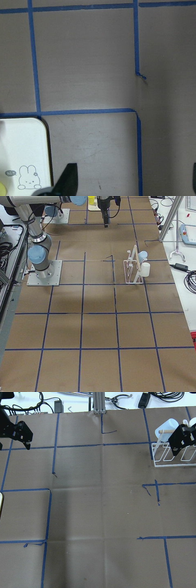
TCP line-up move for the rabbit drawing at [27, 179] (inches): left by 9.9, then down by 7.1
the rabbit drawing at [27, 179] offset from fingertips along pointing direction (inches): 11.5
